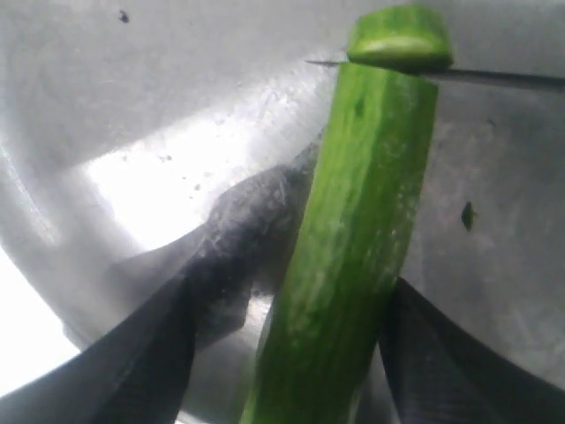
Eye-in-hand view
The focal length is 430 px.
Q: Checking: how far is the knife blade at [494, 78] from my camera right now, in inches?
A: 4.7
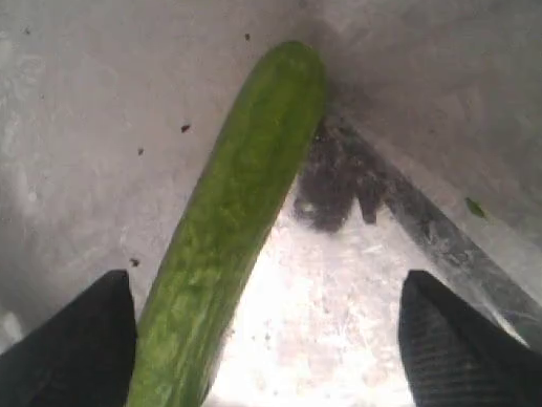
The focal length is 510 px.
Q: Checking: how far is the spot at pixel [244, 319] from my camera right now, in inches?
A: 6.7
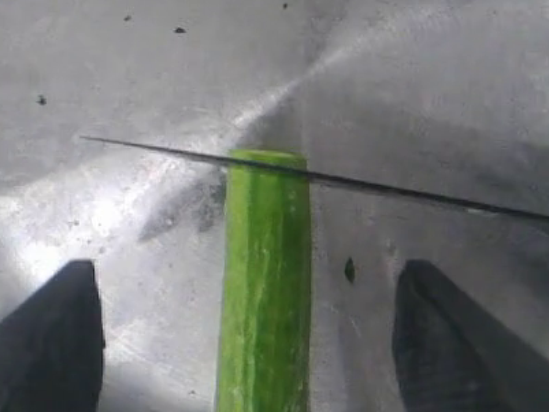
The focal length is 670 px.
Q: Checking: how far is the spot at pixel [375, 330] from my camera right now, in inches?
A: 8.0
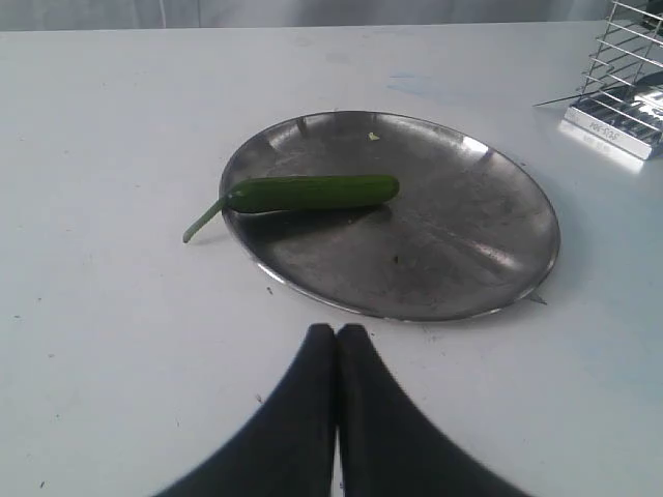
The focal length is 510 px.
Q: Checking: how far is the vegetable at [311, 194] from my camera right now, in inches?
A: 13.7
